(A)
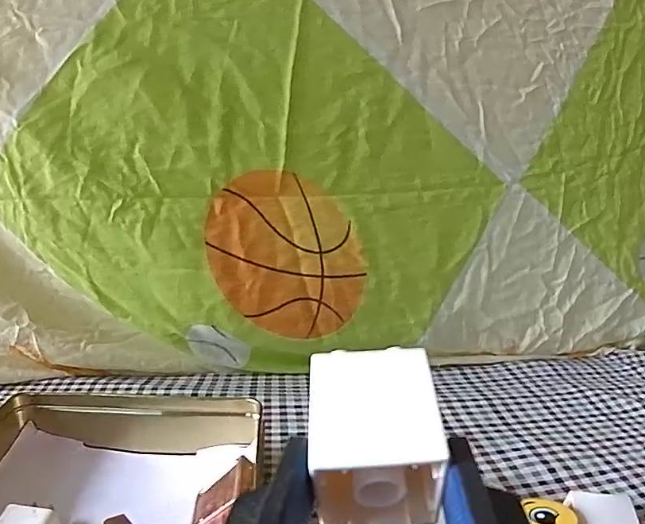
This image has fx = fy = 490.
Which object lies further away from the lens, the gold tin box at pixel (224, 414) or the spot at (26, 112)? The spot at (26, 112).
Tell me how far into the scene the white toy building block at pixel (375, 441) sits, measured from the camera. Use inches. 4 inches.
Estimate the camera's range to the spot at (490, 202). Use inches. 19 inches.
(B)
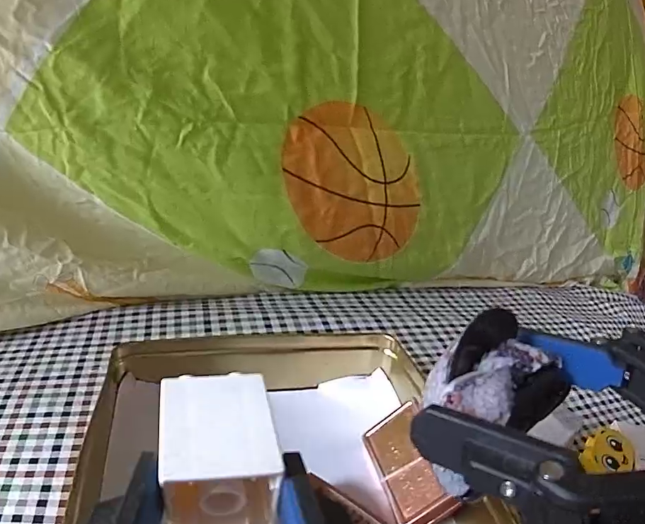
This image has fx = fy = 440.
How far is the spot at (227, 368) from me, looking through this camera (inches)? 11 inches.
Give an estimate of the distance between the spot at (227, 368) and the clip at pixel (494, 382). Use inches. 8 inches.
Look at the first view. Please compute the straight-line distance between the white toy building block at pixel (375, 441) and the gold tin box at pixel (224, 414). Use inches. 9 inches.
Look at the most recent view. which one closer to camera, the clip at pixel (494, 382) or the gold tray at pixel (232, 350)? The clip.
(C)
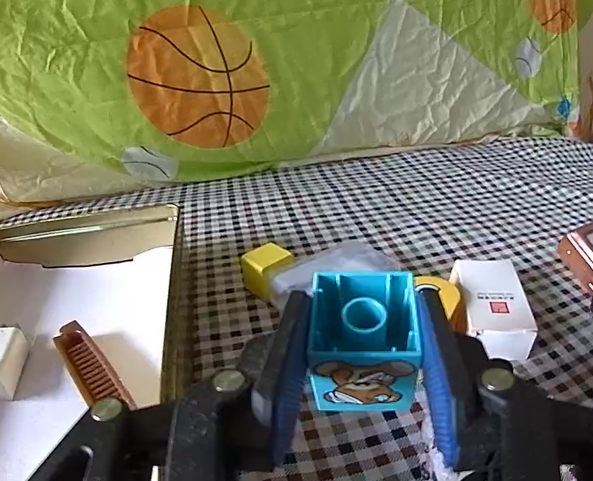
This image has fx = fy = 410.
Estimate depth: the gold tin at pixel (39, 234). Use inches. 12 inches.
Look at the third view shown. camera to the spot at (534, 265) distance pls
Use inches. 11 inches.
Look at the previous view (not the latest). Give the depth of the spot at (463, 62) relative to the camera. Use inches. 17 inches.
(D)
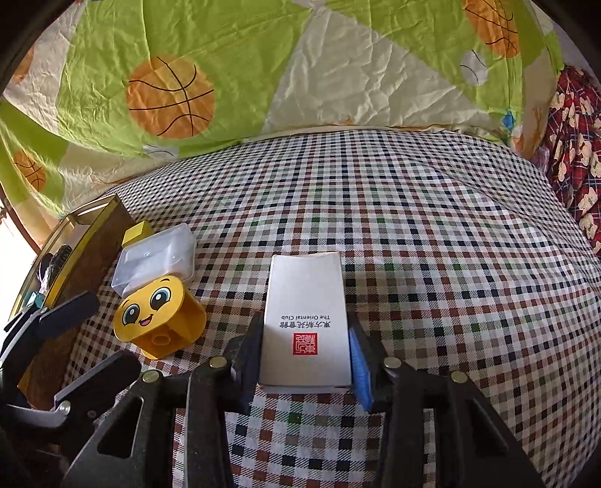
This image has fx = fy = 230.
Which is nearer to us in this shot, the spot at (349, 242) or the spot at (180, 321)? The spot at (180, 321).
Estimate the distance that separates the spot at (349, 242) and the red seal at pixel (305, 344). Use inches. 4 inches.
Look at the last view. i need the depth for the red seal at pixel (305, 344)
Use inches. 4 inches.
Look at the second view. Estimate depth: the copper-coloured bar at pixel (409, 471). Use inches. 8 inches.
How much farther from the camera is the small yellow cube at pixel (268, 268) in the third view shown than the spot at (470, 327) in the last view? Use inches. 6 inches.
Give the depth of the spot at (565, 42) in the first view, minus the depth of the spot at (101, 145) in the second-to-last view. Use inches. 3 inches.
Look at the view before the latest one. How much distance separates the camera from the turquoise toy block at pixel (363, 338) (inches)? 5 inches.
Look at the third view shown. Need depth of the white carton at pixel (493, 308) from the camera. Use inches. 9 inches.
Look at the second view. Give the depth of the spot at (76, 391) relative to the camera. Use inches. 11 inches.
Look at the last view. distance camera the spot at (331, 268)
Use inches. 5 inches.
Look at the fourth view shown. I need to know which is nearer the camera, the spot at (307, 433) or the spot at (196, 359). The spot at (307, 433).
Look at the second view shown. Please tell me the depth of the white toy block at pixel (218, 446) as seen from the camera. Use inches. 4 inches.
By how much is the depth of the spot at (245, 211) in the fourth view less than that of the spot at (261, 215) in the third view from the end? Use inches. 7 inches.
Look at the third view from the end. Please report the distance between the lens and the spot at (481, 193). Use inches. 19 inches.
